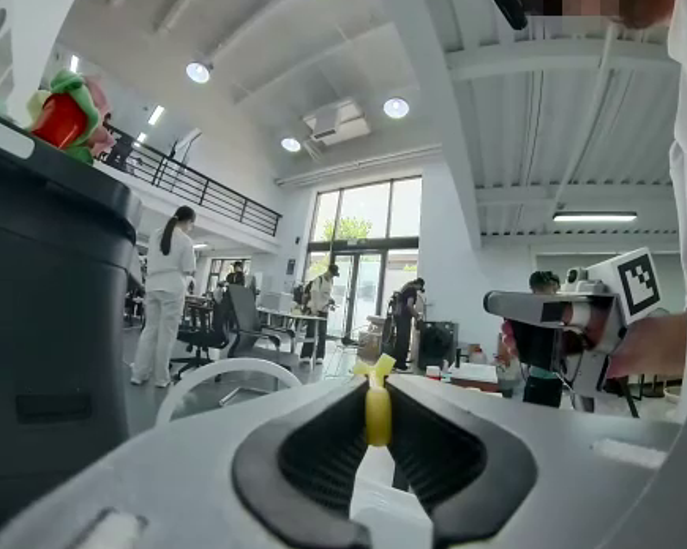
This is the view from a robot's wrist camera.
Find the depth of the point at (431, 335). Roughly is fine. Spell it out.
twelve feet

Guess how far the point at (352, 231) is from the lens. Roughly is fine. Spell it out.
twenty feet

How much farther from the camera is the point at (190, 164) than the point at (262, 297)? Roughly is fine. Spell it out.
five feet

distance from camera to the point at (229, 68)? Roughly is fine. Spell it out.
thirteen feet

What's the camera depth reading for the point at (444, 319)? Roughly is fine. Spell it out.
fourteen feet

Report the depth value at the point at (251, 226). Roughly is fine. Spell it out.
twenty feet

